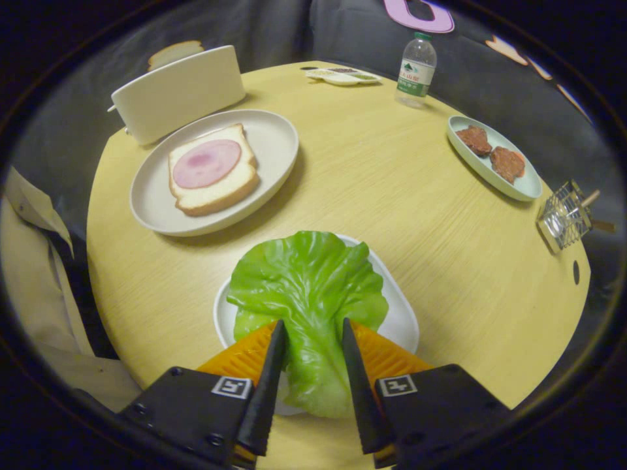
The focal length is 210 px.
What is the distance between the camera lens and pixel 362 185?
0.737ft

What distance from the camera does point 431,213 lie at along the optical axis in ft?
0.682

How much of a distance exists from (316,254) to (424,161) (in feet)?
0.712

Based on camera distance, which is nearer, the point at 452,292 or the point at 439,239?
the point at 452,292

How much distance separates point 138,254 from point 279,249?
17.1cm

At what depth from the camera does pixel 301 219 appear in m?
0.204

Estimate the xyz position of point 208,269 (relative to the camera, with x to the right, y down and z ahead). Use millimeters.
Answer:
(-95, 34, 174)

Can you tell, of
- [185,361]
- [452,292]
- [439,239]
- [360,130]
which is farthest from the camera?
[360,130]

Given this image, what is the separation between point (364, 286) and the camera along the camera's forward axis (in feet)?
0.481

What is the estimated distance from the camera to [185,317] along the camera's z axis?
0.151 meters

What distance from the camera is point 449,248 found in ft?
0.617

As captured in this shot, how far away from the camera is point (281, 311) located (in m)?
0.134

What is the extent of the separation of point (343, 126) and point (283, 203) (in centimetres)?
17.7

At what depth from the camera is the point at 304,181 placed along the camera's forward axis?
0.227 m

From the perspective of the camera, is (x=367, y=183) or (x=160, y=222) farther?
(x=367, y=183)

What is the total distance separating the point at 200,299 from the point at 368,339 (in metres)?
0.140

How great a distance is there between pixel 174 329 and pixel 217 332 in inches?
1.80

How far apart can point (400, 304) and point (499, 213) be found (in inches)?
8.27

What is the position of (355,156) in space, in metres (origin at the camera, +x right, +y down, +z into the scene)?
(0.052, -0.111, 0.246)

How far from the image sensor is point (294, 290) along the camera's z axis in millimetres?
139

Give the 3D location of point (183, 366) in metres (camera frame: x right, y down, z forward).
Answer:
(-0.117, 0.132, 0.129)

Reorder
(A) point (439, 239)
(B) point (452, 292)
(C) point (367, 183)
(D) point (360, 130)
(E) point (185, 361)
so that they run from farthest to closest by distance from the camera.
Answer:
(D) point (360, 130), (C) point (367, 183), (A) point (439, 239), (B) point (452, 292), (E) point (185, 361)

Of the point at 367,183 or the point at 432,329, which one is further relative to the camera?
the point at 367,183
